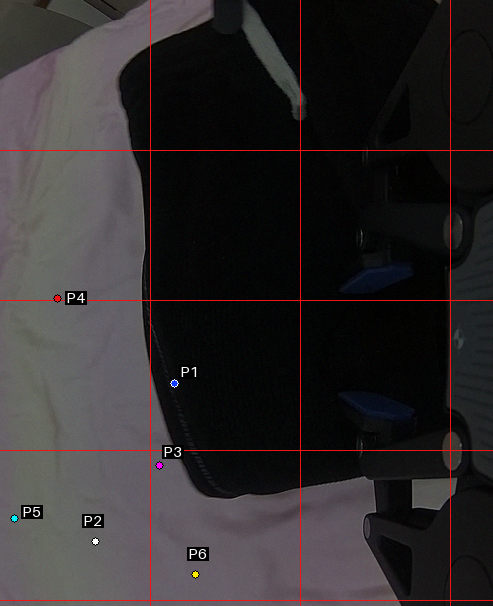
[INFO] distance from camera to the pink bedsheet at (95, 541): 0.298 m
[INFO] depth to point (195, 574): 0.234 m
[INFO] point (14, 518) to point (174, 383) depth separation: 0.216 m
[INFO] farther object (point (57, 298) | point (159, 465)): Point (57, 298)
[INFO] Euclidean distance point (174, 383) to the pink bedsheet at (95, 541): 0.268 m
